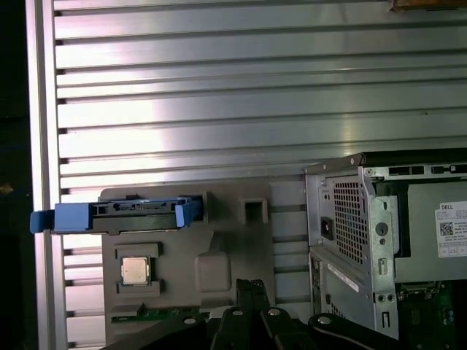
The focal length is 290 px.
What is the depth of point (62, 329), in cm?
37.0
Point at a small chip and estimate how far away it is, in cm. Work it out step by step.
Pixel: (135, 267)
Endpoints: (121, 270), (148, 270)
Size in the image = 148 − 121 = 27 px
Real size ≈ 3.3 cm
Distance = focal length × real size / size in the image = 290 × 3.3 / 27 = 35.4 cm
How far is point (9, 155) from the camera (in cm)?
119.2
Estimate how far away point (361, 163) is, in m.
0.211
